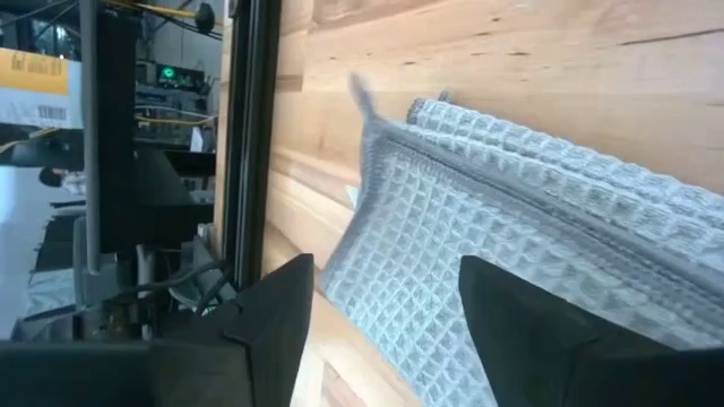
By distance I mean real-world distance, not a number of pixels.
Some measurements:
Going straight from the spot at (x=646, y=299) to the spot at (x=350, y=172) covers 17.6 cm.
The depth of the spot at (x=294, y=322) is 8.3 cm.
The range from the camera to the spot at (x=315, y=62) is 28.0 cm.
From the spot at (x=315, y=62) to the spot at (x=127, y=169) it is 43.9 cm.
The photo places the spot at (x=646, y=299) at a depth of 9.7 cm.
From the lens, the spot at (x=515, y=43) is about 14.5 cm away.
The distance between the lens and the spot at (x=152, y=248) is 61.6 cm.
